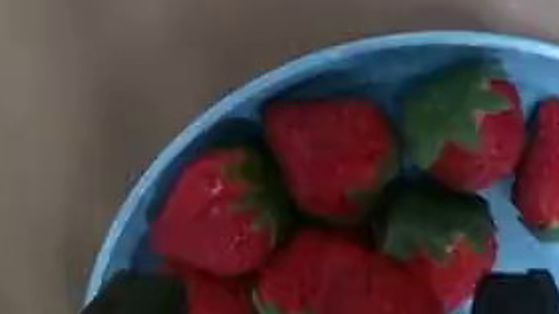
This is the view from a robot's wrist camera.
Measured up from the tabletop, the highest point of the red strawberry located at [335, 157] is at 3.1 cm.
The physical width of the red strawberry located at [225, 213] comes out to 2.9 cm.
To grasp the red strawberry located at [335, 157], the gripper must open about 2.9 cm.
